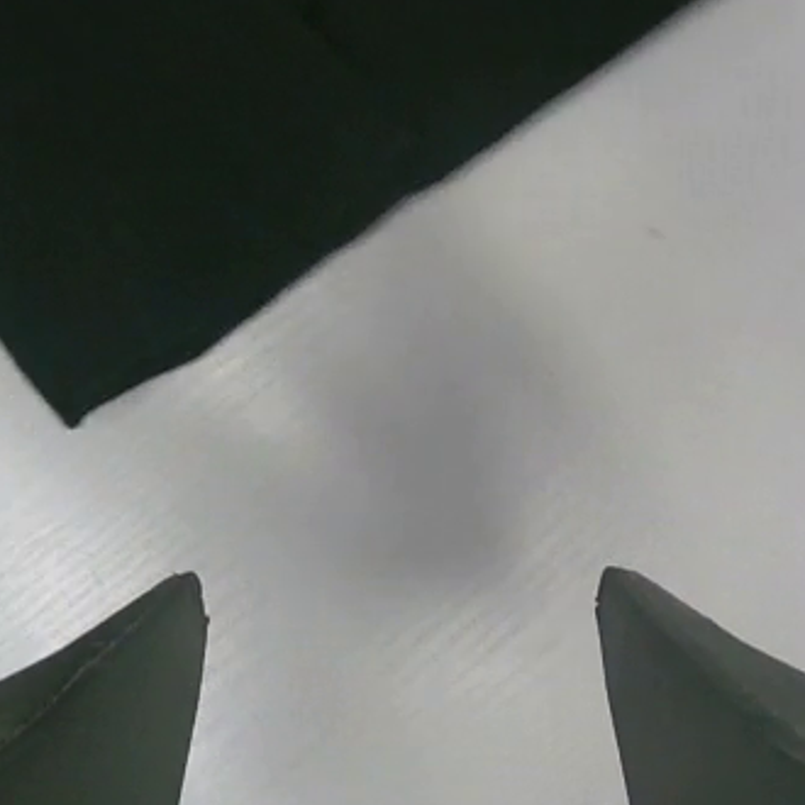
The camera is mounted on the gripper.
On which side, left or right, of the fingers is the black t-shirt at pixel 237,86? Answer in JSON. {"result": "left"}
How far is it, along the gripper's heading, from the fingertips to the black t-shirt at pixel 237,86, in cm? Answer in JSON. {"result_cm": 13}
